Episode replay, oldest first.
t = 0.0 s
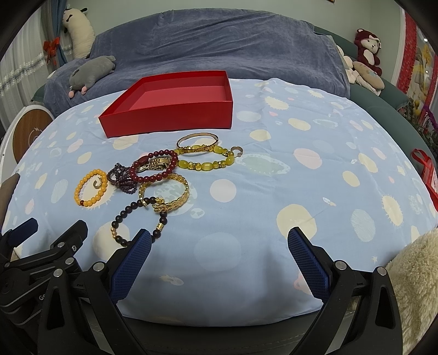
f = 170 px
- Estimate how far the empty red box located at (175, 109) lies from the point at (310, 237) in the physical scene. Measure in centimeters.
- 25.3 centimetres
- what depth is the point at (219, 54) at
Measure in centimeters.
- 94.7 centimetres
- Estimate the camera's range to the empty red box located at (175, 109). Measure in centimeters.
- 24.1 centimetres
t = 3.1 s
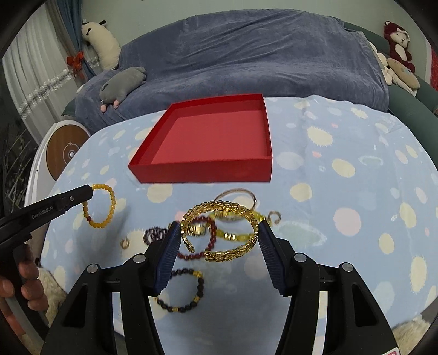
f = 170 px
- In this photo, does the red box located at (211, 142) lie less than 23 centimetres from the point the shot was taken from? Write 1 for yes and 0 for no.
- 0
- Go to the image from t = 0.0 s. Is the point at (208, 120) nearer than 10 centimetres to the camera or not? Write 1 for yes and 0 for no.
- 0
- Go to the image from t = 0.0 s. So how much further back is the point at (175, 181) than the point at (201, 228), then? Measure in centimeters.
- 3.7 centimetres
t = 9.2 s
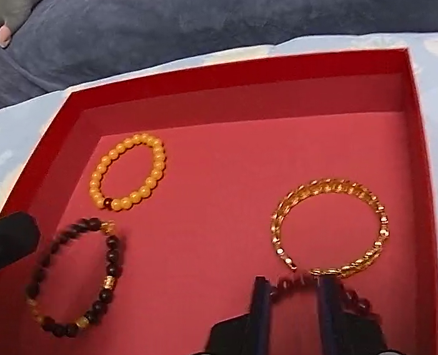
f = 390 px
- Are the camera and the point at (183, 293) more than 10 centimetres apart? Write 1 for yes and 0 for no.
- 1
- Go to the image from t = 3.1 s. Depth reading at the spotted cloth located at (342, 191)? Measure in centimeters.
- 21.3 centimetres
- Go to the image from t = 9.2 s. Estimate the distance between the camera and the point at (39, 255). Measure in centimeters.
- 24.8 centimetres
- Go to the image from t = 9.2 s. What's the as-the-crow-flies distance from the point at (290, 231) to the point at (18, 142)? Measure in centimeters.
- 32.9 centimetres
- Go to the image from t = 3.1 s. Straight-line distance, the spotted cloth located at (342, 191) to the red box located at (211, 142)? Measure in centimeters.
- 26.4 centimetres
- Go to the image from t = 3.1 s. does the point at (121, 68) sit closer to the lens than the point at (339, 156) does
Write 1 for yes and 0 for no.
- 0
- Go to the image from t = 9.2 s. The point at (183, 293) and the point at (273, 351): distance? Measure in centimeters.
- 5.9 centimetres
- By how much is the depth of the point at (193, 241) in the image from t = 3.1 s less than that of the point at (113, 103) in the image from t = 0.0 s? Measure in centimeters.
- 5.9 centimetres
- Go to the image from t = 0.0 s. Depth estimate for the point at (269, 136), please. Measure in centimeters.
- 26.1 centimetres
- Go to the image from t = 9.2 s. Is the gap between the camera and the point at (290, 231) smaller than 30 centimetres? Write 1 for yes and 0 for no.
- 1
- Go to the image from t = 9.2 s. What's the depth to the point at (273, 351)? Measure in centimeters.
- 15.9 centimetres
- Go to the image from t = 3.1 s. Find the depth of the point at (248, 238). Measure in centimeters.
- 20.1 centimetres
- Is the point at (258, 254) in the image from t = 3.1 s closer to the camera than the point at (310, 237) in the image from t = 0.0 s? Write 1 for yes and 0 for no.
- 0
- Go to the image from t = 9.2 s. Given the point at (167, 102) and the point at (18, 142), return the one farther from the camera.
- the point at (18, 142)
